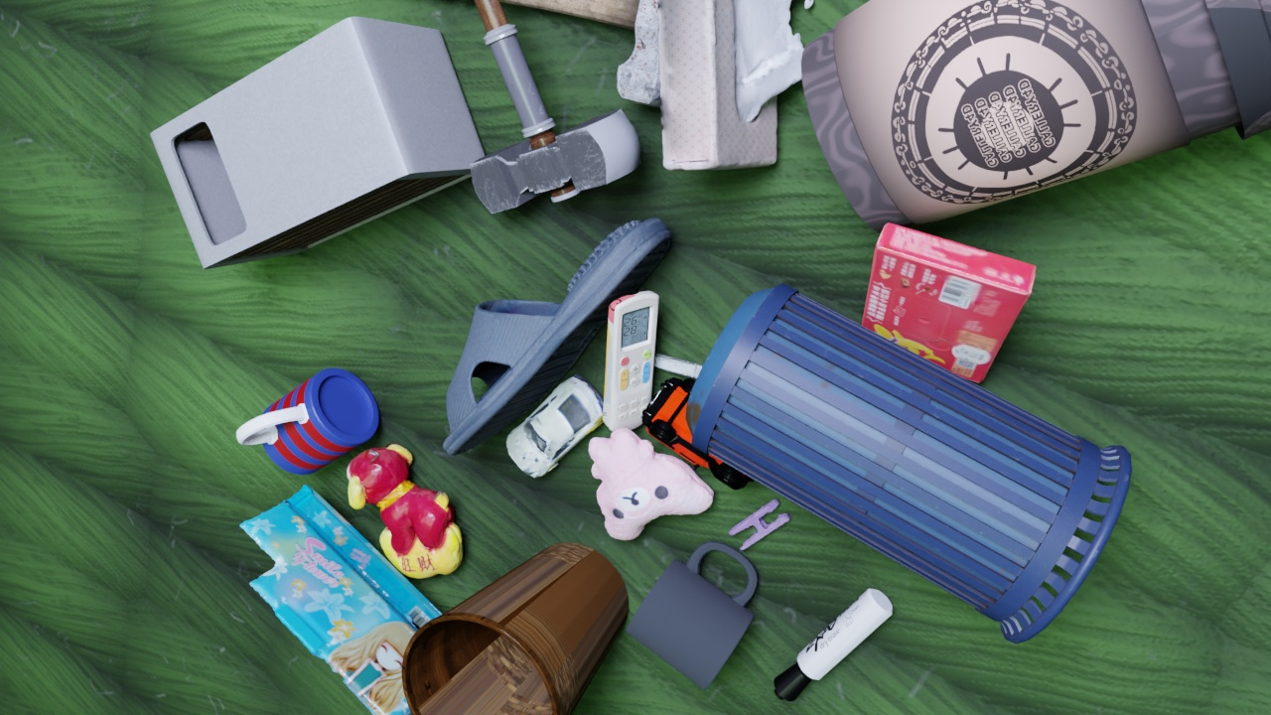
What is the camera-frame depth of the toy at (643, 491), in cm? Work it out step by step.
Opposite edges: (604, 527), (712, 490)
Physical size parallel to the image plane ~ 9.1 cm
Size in the image = sqrt((712 - 604)**2 + (527 - 490)**2) = 114 px
Focal length ~ 910 px
Distance from the camera = focal length * physical size / size in the image = 910 * 9.1 / 114 = 72.6 cm
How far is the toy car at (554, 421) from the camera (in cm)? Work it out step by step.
Opposite edges: (516, 465), (595, 390)
Physical size parallel to the image plane ~ 9.1 cm
Size in the image = sqrt((595 - 516)**2 + (465 - 390)**2) = 109 px
Distance from the camera = focal length * physical size / size in the image = 910 * 9.1 / 109 = 76.0 cm
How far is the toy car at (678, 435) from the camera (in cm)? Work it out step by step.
Opposite edges: (673, 377), (736, 489)
Physical size parallel to the image plane ~ 9.8 cm
Size in the image = sqrt((736 - 673)**2 + (489 - 377)**2) = 129 px
Distance from the camera = focal length * physical size / size in the image = 910 * 9.8 / 129 = 69.1 cm
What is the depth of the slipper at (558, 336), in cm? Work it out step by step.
Opposite edges: (443, 448), (666, 226)
Physical size parallel to the image plane ~ 24.6 cm
Size in the image = sqrt((666 - 443)**2 + (448 - 226)**2) = 315 px
Distance from the camera = focal length * physical size / size in the image = 910 * 24.6 / 315 = 71.1 cm
